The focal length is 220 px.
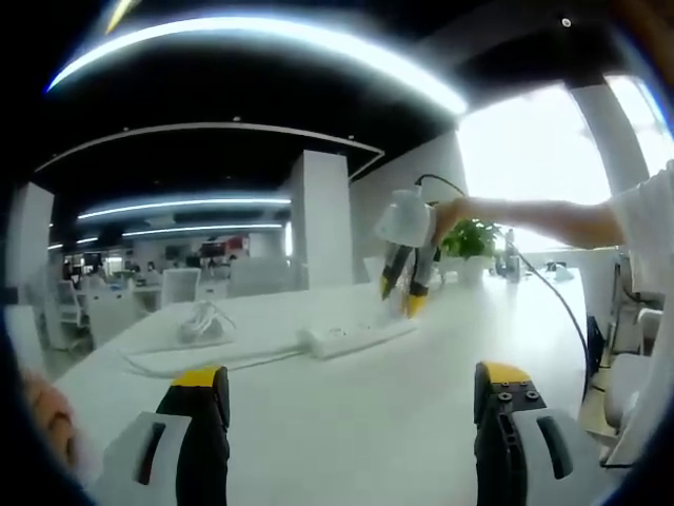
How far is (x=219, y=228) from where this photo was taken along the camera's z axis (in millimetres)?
4201

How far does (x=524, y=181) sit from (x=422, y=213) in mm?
2196

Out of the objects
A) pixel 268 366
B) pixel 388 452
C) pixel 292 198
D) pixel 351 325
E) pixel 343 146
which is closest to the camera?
pixel 388 452

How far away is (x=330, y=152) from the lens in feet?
10.02

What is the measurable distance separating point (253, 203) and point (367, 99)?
3441 millimetres

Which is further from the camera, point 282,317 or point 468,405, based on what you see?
point 282,317

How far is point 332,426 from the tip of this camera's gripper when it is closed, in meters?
0.09

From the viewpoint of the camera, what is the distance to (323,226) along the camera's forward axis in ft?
9.70

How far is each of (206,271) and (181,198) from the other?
163.1cm

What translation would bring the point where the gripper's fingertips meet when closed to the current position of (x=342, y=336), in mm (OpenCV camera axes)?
(-3, 55, 196)

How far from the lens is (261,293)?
47.97 inches

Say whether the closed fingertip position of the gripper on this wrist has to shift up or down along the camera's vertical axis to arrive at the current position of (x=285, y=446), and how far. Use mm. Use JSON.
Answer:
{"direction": "down", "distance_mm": 86}

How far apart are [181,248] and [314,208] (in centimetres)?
323.1

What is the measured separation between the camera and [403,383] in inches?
8.44

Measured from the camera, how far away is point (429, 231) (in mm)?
311

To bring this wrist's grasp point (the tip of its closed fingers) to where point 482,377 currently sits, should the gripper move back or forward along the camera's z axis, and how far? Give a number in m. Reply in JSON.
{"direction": "back", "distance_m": 0.041}

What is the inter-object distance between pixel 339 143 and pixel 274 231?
2.65 metres

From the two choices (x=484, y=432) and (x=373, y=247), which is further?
(x=373, y=247)

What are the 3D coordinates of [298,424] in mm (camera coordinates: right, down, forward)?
(-41, 136, 153)

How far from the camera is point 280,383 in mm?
227

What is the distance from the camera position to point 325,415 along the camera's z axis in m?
0.17

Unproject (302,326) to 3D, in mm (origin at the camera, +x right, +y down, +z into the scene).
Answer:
(-97, 134, 479)

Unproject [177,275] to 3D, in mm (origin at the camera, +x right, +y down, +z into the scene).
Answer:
(-1311, 75, 1367)

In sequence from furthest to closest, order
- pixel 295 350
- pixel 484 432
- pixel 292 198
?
pixel 292 198
pixel 295 350
pixel 484 432

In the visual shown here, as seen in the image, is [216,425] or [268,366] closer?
[216,425]

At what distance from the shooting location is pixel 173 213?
11.949ft

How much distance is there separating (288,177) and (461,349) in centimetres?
400.5
